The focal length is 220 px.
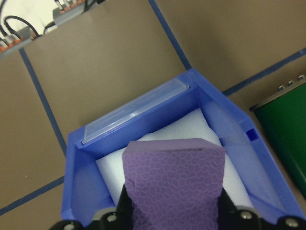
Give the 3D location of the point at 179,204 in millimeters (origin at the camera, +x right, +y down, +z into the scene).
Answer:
(15, 54, 135)

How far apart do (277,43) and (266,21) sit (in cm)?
4.6

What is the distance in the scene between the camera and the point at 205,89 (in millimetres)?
295

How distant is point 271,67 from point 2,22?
53.9 centimetres

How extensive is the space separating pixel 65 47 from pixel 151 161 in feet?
1.252

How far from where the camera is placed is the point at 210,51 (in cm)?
40.4

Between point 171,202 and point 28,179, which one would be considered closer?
point 171,202

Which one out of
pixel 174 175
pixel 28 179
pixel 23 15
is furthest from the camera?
pixel 23 15

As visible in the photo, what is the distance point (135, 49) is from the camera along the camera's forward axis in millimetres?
417

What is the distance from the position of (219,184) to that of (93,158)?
26.4cm

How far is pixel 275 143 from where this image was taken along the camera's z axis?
0.312 m

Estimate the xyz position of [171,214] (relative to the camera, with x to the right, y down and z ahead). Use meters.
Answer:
(0.010, 0.061, 0.136)

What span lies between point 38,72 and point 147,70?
213 millimetres

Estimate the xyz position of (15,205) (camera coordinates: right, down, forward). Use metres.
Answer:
(-0.248, 0.159, 0.390)

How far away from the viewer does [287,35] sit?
395 millimetres

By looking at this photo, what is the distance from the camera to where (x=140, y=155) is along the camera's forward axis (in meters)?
0.131

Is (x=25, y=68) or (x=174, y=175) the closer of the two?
(x=174, y=175)

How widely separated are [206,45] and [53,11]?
31.6cm

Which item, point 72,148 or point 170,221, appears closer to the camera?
point 170,221

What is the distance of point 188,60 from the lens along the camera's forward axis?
1.326 feet

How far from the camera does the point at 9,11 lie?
46.4 cm

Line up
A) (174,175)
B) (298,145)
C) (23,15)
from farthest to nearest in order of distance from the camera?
(23,15) > (298,145) > (174,175)

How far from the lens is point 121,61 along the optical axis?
1.364 ft
